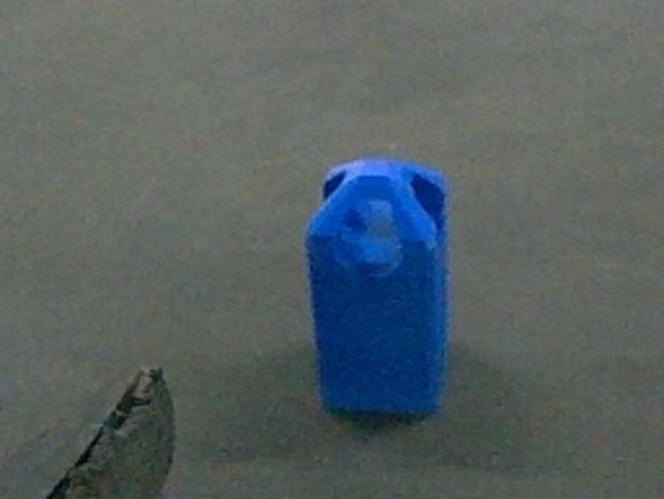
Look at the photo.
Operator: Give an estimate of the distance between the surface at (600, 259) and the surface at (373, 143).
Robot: 6.3 in.
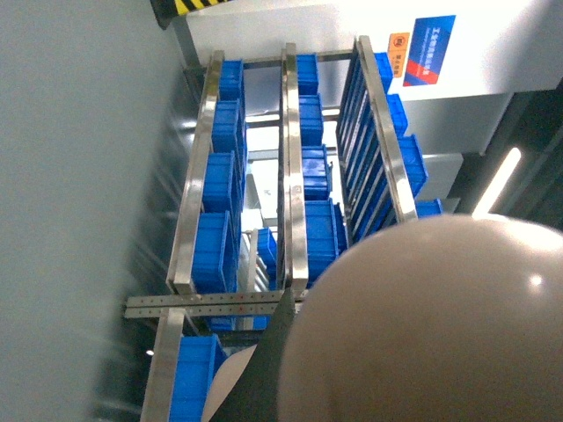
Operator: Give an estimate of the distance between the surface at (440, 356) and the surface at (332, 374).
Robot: 0.8 in.
